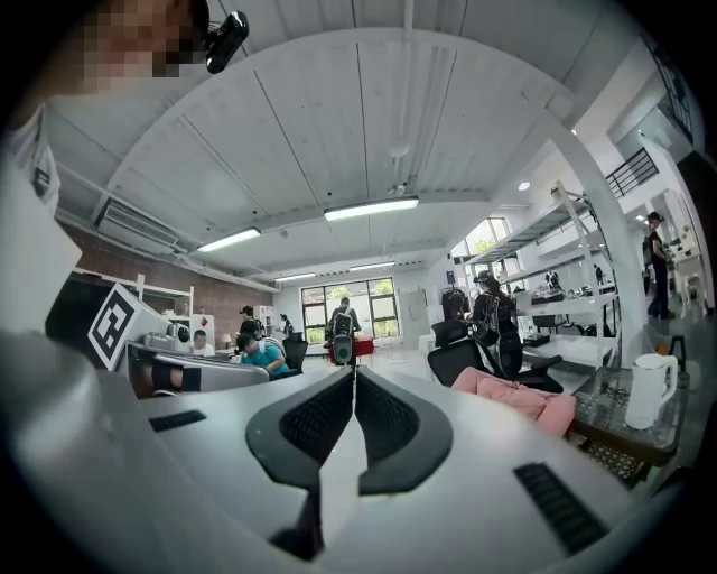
Input: Depth check: is point 370,135 in front of point 458,187 from the camera's point of view?
Output: Yes.
Input: what's the gap in depth from point 340,194 to point 305,237
No need to be exact.
Output: 101 cm.
Input: checking depth order, point 212,312 or point 364,216 nearer the camera?
Output: Point 364,216.
Input: Is point 387,283 more than 820 cm from where the picture was taken?
Output: No.
Input: What is the true 3D distance from point 364,216 to point 212,312? No need to be exact.
Output: 422 cm.
Input: Say how far point 458,187 is from point 340,194. No need to be exact.
Output: 178 cm.
